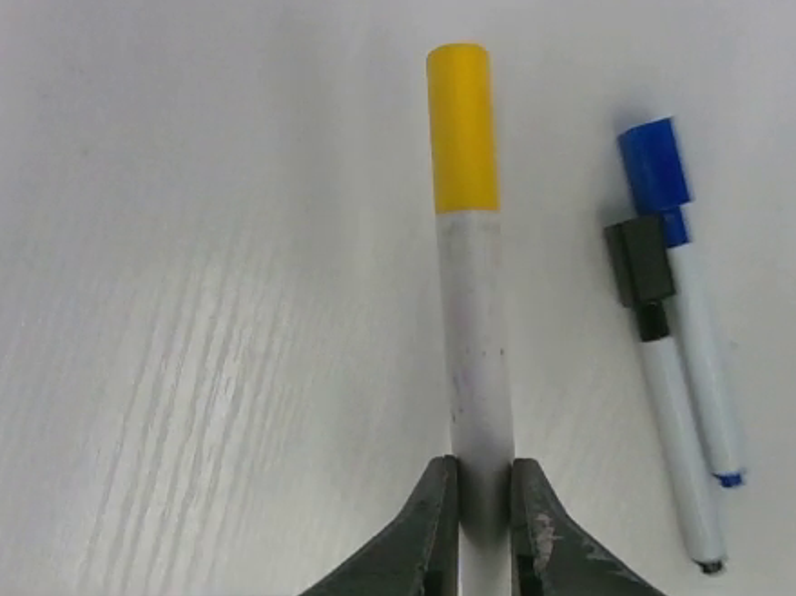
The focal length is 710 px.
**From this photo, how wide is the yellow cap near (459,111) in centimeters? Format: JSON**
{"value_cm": 1.1}

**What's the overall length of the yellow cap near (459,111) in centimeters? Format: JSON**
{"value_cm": 2.9}

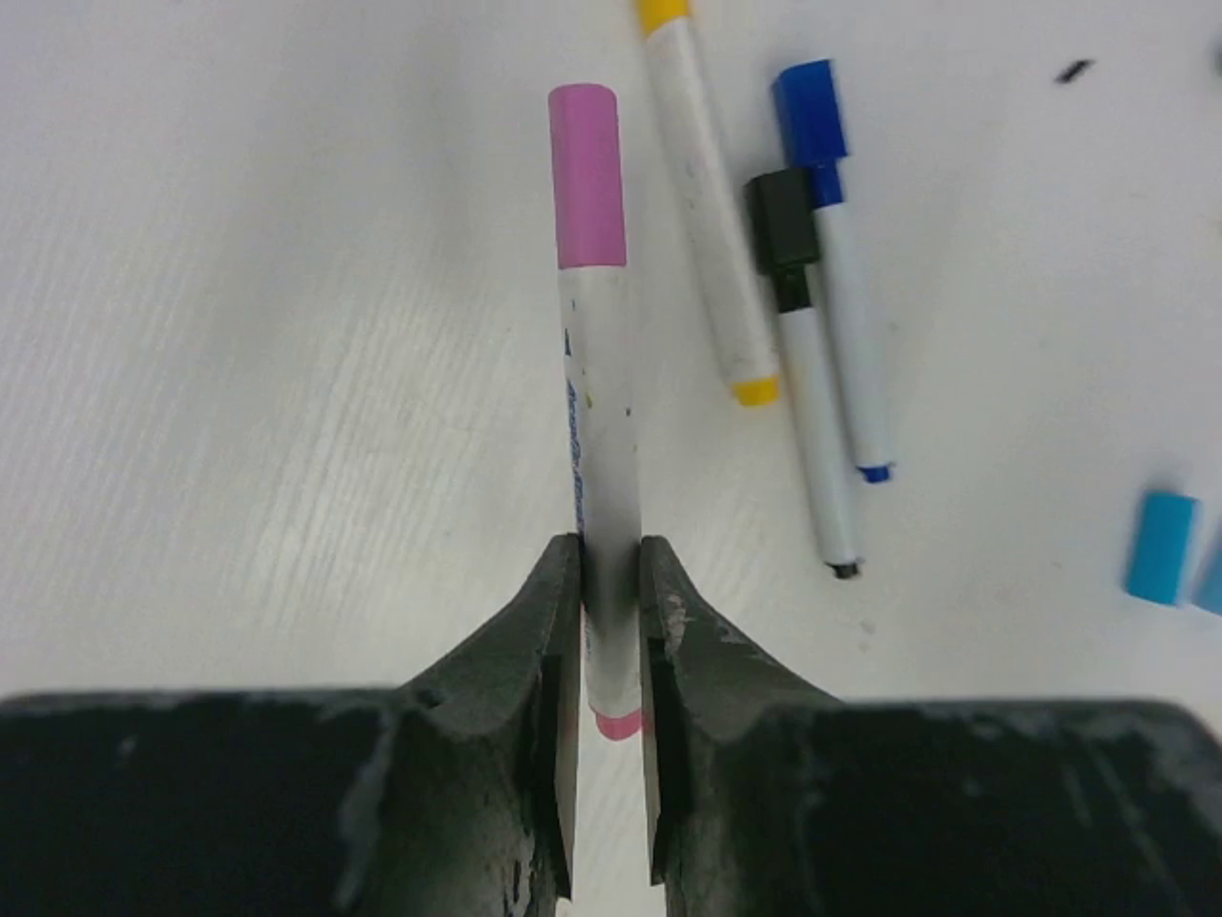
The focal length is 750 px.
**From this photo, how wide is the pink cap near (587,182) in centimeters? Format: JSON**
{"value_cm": 1.1}

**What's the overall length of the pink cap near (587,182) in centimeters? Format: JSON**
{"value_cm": 2.9}

